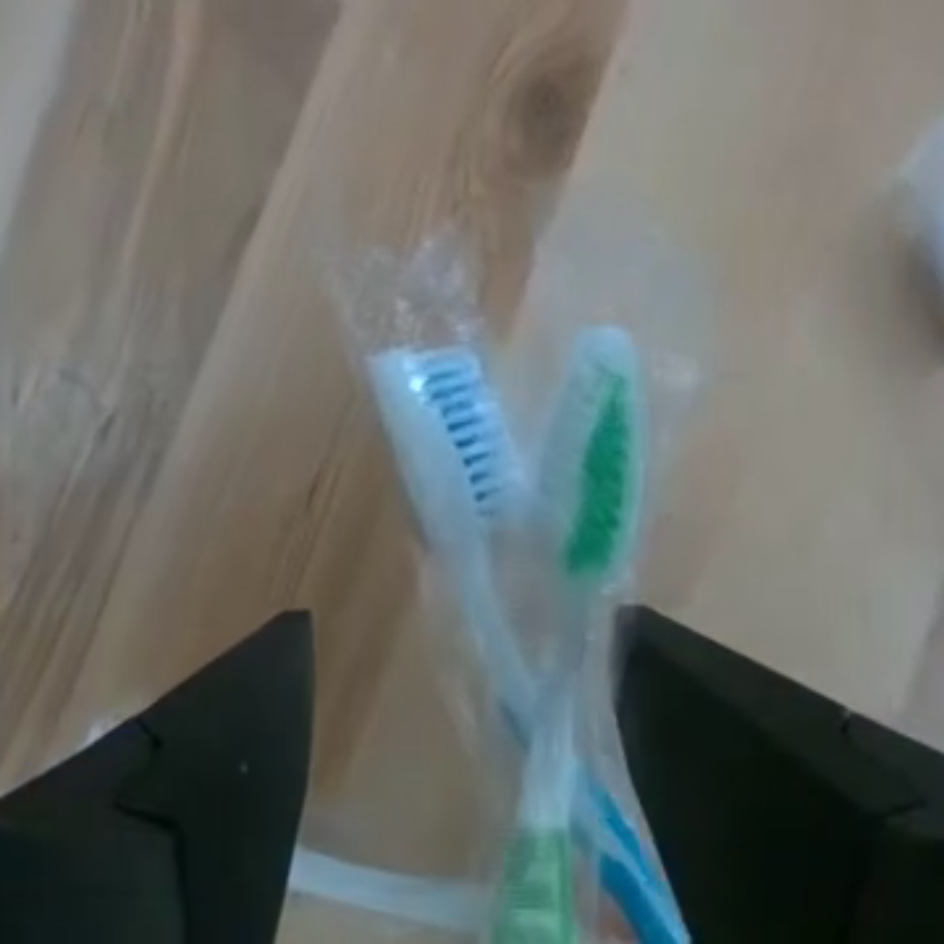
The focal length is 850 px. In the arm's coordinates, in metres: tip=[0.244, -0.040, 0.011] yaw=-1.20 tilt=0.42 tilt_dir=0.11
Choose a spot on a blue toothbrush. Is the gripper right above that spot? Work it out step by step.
Blue toothbrush: pixel (454, 512)
Spot straight below the gripper: (437, 609)
Error right in the image ≈ 0.001 m
Error up in the image ≈ 0.014 m
Image right, in the arm's axes = (cos(yaw), sin(yaw)) = (cos(-1.20), sin(-1.20)) = (0.362, -0.932)
Image up, in the arm's axes = (-sin(yaw), cos(yaw)) = (0.932, 0.362)
Move = error right × image right + error up × image up = 0.001 × (0.362, -0.932) + 0.014 × (0.932, 0.362) = (0.013, 0.004) m
Target = tip + move = (0.244, -0.040) + (0.013, 0.004) = (0.257, -0.036) m
Length of the move = √(0.013² + 0.004²) = 0.014 m
Lined up (within 0.02 m)? 0.014 < 0.02, so yes
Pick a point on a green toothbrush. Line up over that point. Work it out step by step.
Green toothbrush: pixel (591, 528)
Spot straight below the gripper: (437, 609)
Error right in the image ≈ 0.024 m
Error up in the image ≈ 0.012 m
Image right, in the arm's axes = (cos(yaw), sin(yaw)) = (cos(-1.20), sin(-1.20)) = (0.362, -0.932)
Image up, in the arm's axes = (-sin(yaw), cos(yaw)) = (0.932, 0.362)
Move = error right × image right + error up × image up = 0.024 × (0.362, -0.932) + 0.012 × (0.932, 0.362) = (0.020, -0.018) m
Target = tip + move = (0.244, -0.040) + (0.020, -0.018) = (0.264, -0.058) m
Length of the move = √(0.020² + (-0.018)²) = 0.027 m
Lined up before moving (within 0.02 m)? 0.027 ≥ 0.02, so no
